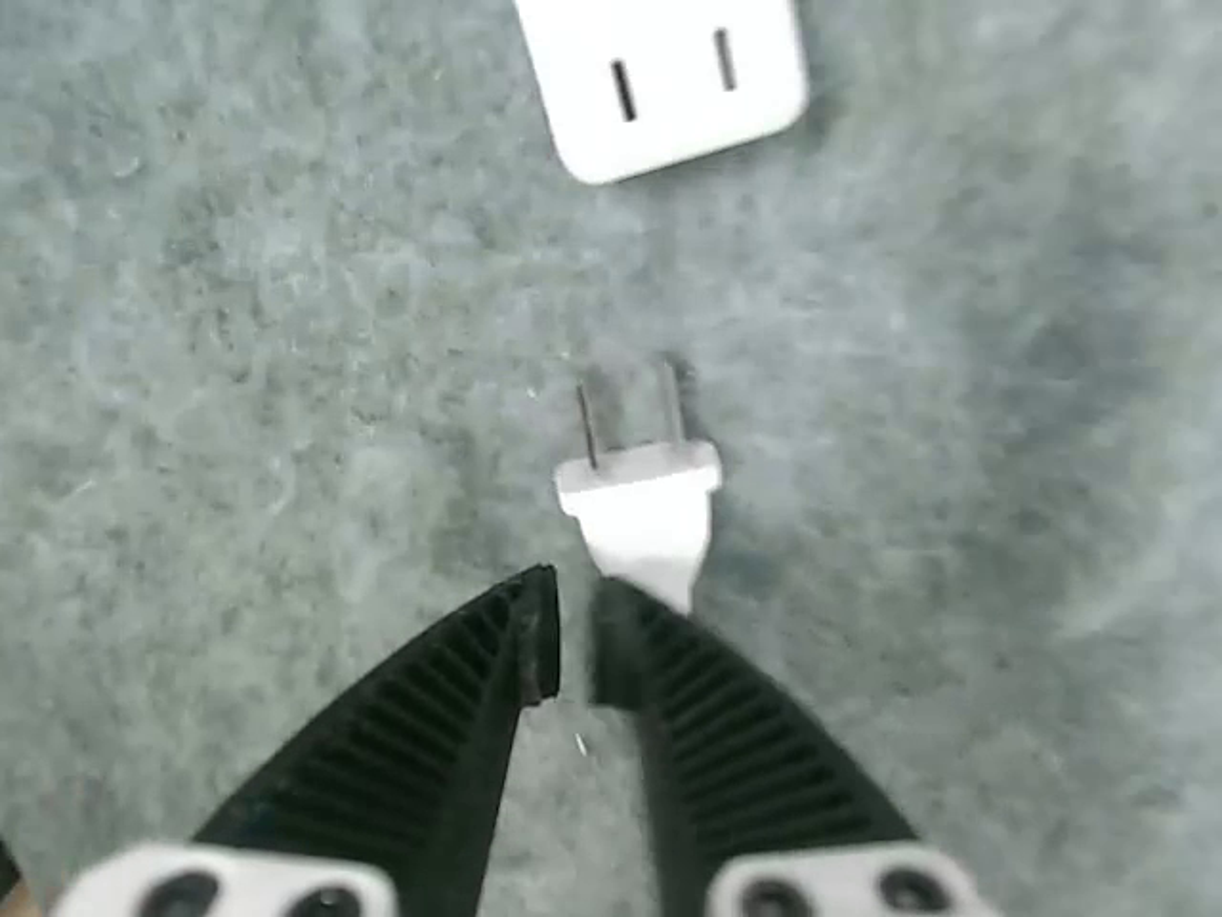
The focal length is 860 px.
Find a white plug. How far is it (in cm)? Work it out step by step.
Location: (640, 493)
Edges: (569, 459), (711, 497)
Span in pixels = √((711 − 569)² + (497 − 459)²) = 147 px
Physical span ≈ 2.3 cm
Distance from the camera = focal length × physical span ÷ span in pixels = 860 × 2.3 ÷ 147 = 13.5 cm
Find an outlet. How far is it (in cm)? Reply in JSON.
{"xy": [659, 79], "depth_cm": 9.9}
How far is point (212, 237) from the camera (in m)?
0.120
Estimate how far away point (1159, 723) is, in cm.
16.6
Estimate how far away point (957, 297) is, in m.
0.131
